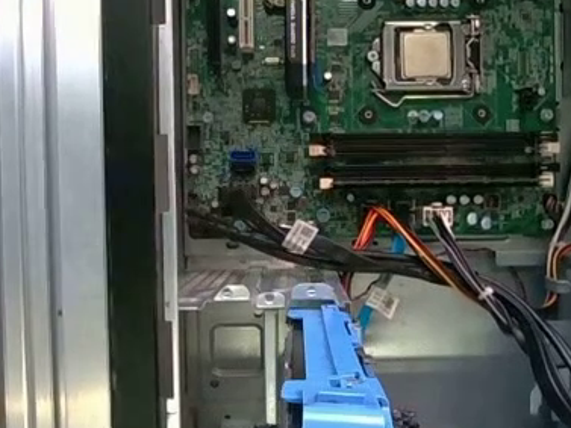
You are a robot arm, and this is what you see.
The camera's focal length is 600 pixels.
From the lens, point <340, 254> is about 326 millimetres away.
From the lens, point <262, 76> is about 391 millimetres away.
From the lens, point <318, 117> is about 392 millimetres away.
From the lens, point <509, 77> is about 391 millimetres away.
